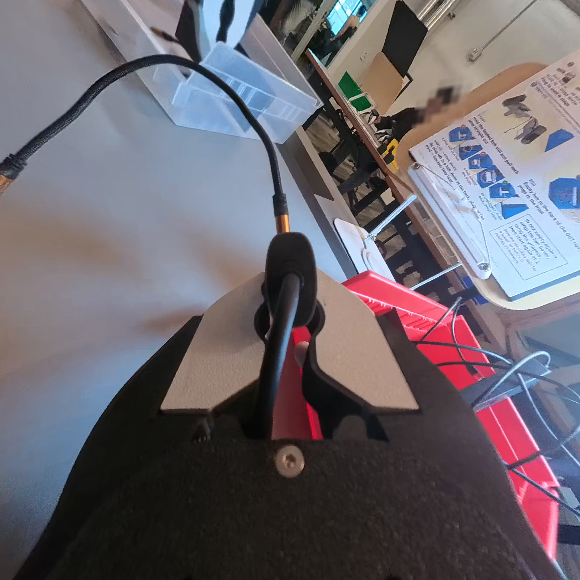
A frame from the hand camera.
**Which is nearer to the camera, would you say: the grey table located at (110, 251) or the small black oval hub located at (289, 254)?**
The small black oval hub is closest.

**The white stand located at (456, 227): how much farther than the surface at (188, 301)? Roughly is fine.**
The white stand located at (456, 227) is 17 centimetres farther back.

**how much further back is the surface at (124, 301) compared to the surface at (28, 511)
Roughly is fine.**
My estimate is 6 centimetres.

